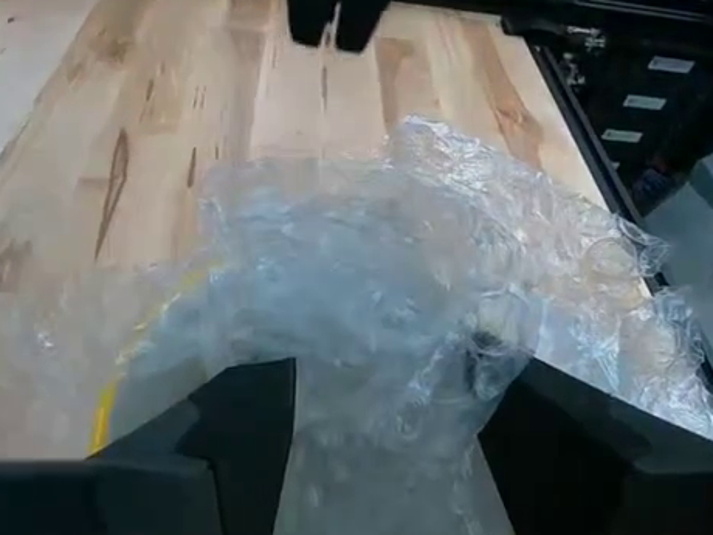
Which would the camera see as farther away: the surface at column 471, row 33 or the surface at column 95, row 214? The surface at column 471, row 33
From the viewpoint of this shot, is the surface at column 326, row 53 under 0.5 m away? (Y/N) Y
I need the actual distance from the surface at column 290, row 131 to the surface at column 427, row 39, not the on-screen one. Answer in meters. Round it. Roughly 0.15 m
